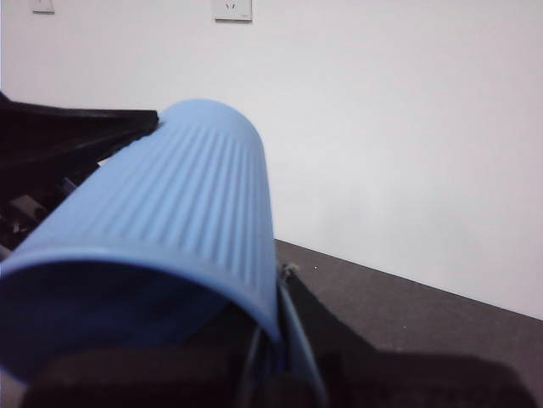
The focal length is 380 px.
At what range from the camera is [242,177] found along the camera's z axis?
0.418ft

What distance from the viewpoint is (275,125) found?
2.568 ft

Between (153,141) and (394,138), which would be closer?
(153,141)

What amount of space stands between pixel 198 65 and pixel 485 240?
0.649 metres

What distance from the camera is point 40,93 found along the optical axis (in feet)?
3.440

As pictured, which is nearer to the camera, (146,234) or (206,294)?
(146,234)

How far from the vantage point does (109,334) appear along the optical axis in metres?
0.138

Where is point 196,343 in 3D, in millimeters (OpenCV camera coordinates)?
(-17, 30, 81)

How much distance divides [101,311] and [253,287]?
7.6 centimetres

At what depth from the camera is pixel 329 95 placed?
70.9 centimetres

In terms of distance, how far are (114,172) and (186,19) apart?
742 millimetres

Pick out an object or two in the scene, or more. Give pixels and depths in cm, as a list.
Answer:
- white wall [407,128]: 67.3 cm

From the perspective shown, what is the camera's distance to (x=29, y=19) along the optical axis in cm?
91.9

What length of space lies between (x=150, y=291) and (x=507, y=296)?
744 mm

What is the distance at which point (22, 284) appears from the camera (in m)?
0.112

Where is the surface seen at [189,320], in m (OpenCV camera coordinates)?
(-0.037, 0.049, 0.159)

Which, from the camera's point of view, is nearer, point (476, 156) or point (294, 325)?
point (294, 325)

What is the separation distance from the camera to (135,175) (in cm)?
11.0
